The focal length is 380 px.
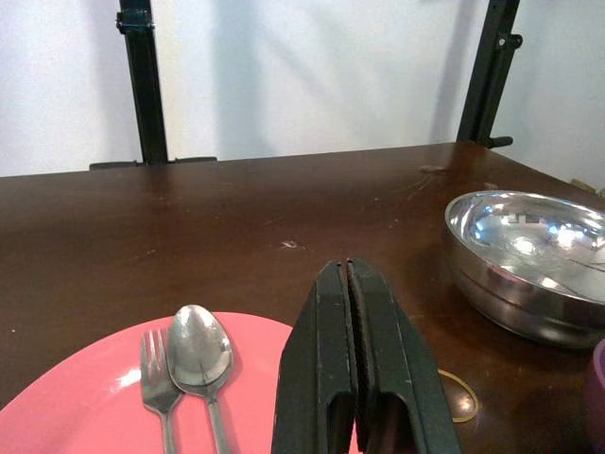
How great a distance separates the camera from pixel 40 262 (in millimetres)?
351

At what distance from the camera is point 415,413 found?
2.43 inches

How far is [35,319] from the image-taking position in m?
0.288

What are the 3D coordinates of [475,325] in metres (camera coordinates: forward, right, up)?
(0.299, 0.136, -0.080)

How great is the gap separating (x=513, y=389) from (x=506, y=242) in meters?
0.139

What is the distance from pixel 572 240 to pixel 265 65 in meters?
0.718

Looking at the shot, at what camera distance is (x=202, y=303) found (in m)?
0.313

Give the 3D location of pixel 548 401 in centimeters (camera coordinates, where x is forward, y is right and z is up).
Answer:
(24.3, 15.8, -11.4)

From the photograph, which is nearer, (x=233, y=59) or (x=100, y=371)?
(x=100, y=371)

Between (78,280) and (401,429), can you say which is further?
(78,280)

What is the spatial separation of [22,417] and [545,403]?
305mm

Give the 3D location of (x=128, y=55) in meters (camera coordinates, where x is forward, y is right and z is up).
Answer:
(0.645, -0.301, 0.291)

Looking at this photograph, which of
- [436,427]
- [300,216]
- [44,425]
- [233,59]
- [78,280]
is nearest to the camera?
[436,427]

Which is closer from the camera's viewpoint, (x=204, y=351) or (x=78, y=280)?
(x=204, y=351)

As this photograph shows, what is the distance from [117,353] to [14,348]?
0.299 feet

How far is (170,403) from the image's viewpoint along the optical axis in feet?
0.705

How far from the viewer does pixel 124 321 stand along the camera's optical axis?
29.0cm

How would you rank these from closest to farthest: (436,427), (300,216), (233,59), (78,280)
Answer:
1. (436,427)
2. (78,280)
3. (300,216)
4. (233,59)

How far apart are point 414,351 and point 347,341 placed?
1.3 cm

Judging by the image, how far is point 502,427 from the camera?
0.743ft

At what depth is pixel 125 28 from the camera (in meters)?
0.618

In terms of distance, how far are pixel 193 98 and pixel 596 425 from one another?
86.4 centimetres

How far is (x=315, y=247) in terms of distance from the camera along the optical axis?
1.293ft
